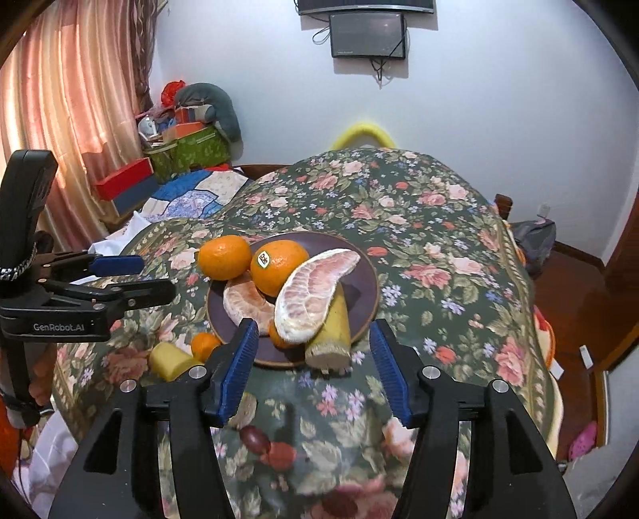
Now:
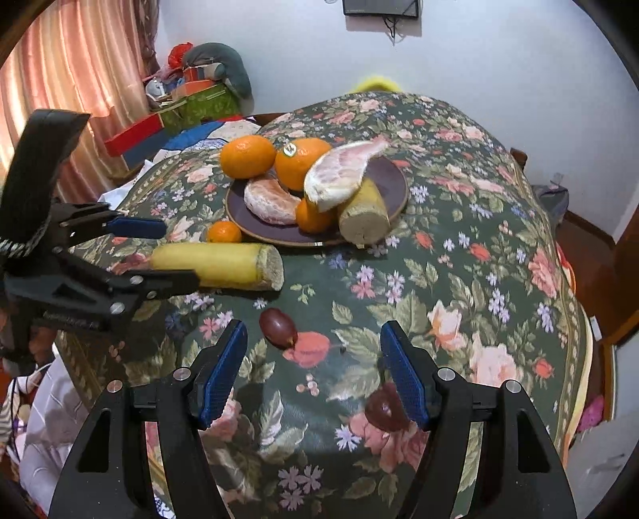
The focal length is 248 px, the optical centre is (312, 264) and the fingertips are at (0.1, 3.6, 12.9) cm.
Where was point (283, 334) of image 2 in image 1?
[258, 446]
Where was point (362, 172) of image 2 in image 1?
[329, 299]
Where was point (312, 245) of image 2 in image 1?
[284, 365]
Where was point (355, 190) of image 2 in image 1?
[319, 328]
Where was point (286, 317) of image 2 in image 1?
[260, 433]
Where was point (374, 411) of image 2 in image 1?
[329, 504]
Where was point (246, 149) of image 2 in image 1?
[221, 256]
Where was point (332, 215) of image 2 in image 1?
[299, 347]
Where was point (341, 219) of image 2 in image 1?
[306, 355]
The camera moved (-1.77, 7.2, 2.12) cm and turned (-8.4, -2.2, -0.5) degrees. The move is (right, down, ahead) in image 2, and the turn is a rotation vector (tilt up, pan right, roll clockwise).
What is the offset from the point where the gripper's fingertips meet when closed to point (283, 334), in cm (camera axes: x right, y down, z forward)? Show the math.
In image 1: (258, 446)
Lens distortion: too large to triangulate
Depth ≈ 14.2 cm
Right of the camera = (x - centre x) × depth / focal length = (283 - 312) × 14.2 / 248 = -1.7 cm
Down from the camera = (y - centre y) × depth / focal length = (334 - 264) × 14.2 / 248 = 4.0 cm
From the fingertips = (right, down, depth) - fingertips = (-1.7, 4.0, 14.2) - (0.1, 3.6, 12.9) = (-1.8, 0.4, 1.3) cm
Would the fingertips close on that exact spot? maybe
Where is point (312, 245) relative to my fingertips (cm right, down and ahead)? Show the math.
In image 1: (284, 365)
Lens distortion: too large to triangulate
Depth ≈ 19.1 cm
Right of the camera = (x - centre x) × depth / focal length = (312 - 312) × 19.1 / 248 = 0.0 cm
Down from the camera = (y - centre y) × depth / focal length = (245 - 264) × 19.1 / 248 = -1.5 cm
From the fingertips = (right, down, depth) - fingertips = (0.0, -1.5, 19.1) - (0.1, 3.6, 12.9) = (-0.1, -5.1, 6.2) cm
Would the fingertips close on that exact spot? no
